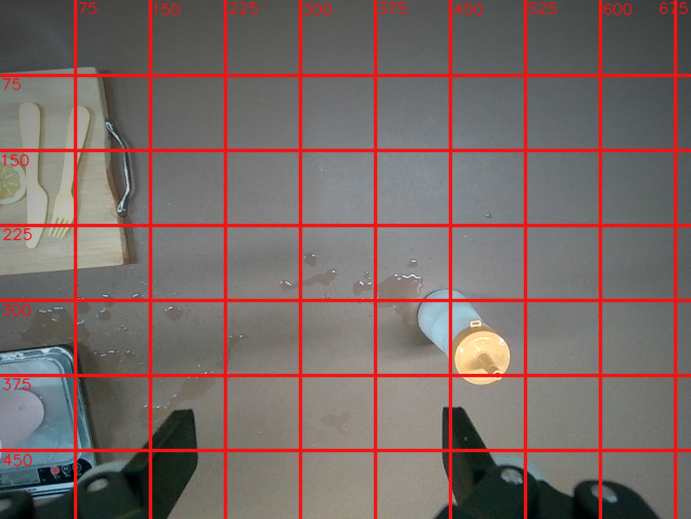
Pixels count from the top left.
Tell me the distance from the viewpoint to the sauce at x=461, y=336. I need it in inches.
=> 15.8 inches
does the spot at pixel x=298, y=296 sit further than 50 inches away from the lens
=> No
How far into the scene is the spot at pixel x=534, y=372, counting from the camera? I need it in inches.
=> 22.1 inches
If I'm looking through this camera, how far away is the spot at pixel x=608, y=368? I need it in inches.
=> 22.1 inches
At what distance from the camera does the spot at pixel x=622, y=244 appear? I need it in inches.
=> 21.2 inches
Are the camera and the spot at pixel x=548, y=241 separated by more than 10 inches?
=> Yes
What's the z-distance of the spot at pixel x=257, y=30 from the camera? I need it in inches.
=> 19.8 inches
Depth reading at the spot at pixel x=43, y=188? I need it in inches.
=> 19.8 inches
